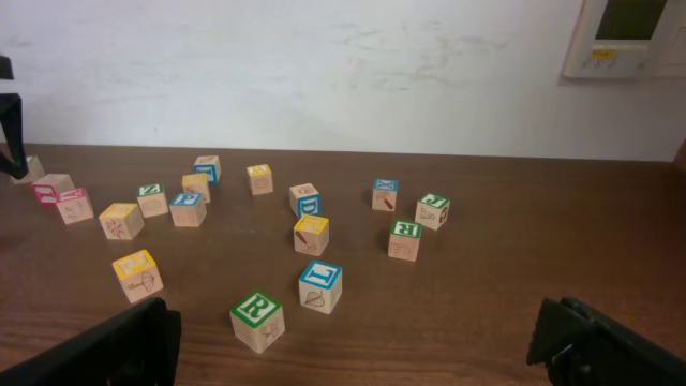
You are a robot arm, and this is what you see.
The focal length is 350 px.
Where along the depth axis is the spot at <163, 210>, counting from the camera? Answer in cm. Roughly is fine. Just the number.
45
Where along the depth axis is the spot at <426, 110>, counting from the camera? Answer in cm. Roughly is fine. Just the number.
62
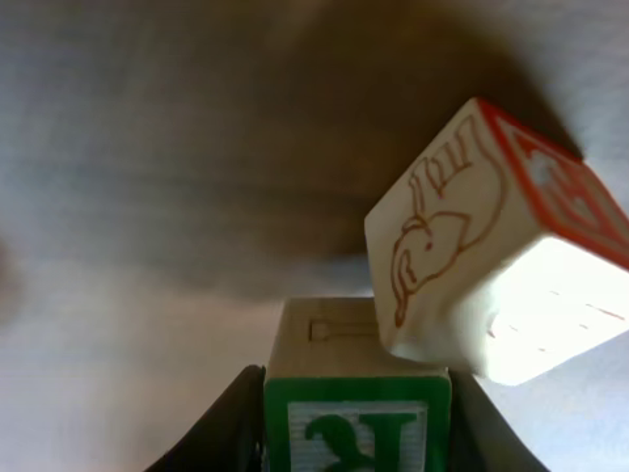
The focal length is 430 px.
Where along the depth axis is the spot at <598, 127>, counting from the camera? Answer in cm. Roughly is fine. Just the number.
7
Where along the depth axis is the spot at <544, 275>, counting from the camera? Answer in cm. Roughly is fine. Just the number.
6
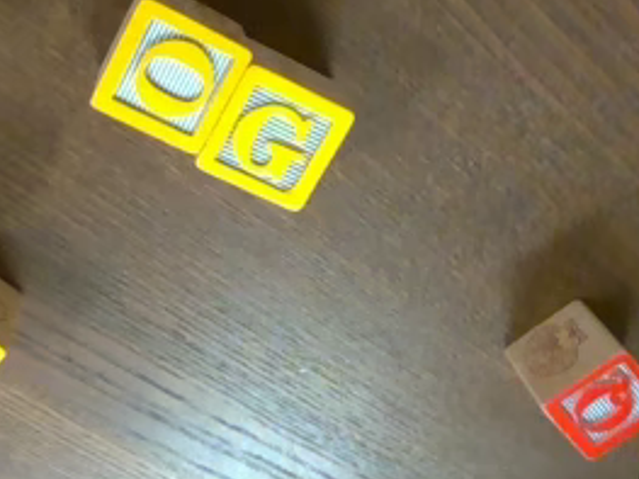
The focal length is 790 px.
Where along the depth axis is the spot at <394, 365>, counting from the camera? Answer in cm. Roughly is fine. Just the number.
27
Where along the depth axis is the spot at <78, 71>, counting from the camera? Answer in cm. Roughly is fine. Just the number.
21
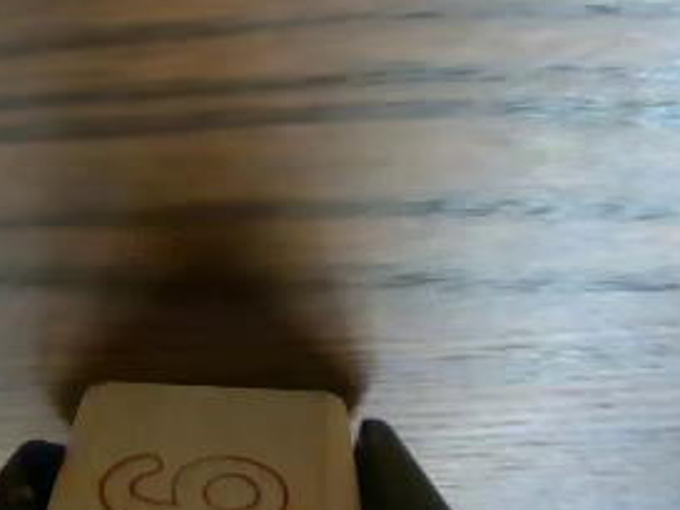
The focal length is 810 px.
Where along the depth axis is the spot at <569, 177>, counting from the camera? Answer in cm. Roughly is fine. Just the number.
8
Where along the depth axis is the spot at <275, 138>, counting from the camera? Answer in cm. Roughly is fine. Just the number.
7
